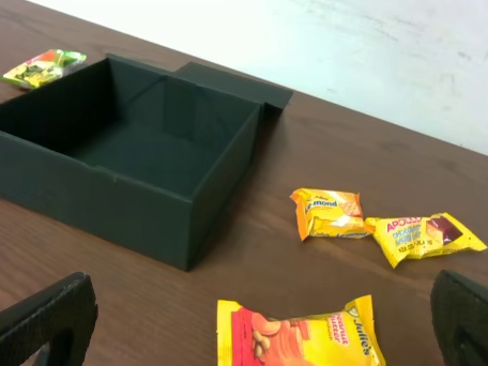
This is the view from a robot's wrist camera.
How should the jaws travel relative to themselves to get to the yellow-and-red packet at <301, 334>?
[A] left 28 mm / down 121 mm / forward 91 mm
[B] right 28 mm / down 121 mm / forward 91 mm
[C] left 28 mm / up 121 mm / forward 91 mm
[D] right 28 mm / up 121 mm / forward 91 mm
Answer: [B]
